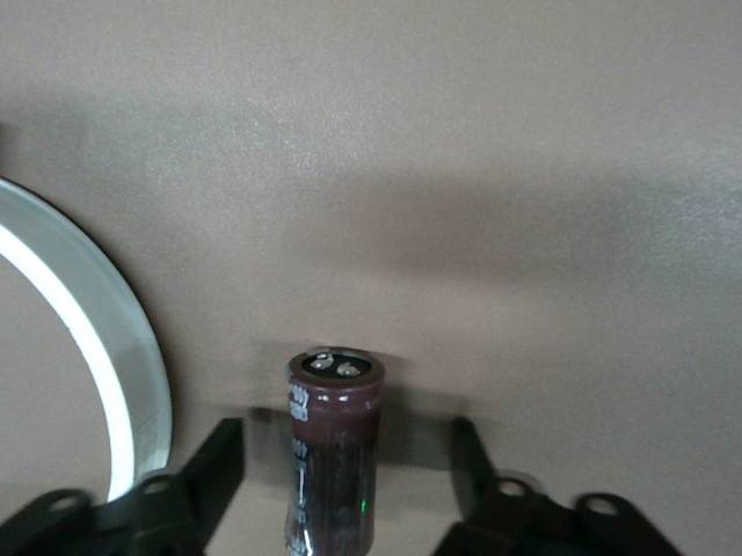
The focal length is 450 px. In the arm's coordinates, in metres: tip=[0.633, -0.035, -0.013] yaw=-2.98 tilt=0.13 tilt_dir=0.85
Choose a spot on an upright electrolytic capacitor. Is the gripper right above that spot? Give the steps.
Upright electrolytic capacitor: at (334, 446)
Going straight down, the gripper lands at: (346, 452)
Error right in the picture ≈ 0.003 m
Error up in the picture ≈ 0.022 m
Picture right, in the arm's axes = (cos(yaw), sin(yaw)) = (cos(-2.98), sin(-2.98)) = (-0.987, -0.161)
Picture up, in the arm's axes = (-sin(yaw), cos(yaw)) = (0.161, -0.987)
Move = error right × picture right + error up × picture up = 0.003 × (-0.987, -0.161) + 0.022 × (0.161, -0.987) = (0.001, -0.022) m
Goal = tip + move = (0.633, -0.035) + (0.001, -0.022) = (0.634, -0.057) m
Distance to move = √(0.001² + (-0.022)²) = 0.022 m
Lined up (within 0.02 m)? 0.022 ≥ 0.02, so no
